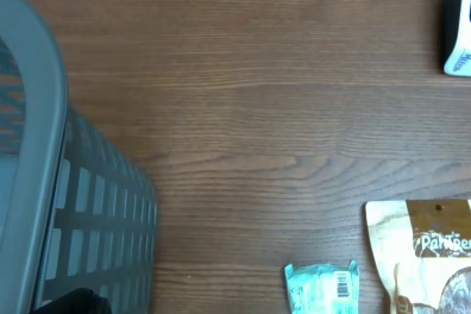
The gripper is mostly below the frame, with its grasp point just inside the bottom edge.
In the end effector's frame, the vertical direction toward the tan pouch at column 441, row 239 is down.
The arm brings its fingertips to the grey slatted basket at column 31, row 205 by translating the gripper 3.4 inches to the left, 0.2 inches up and 1.7 inches forward.
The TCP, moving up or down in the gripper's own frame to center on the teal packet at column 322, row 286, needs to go 8.0 inches down.
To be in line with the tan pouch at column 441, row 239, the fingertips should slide 6.1 inches to the right.
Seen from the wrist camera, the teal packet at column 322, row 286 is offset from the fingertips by 1.4 inches to the right.
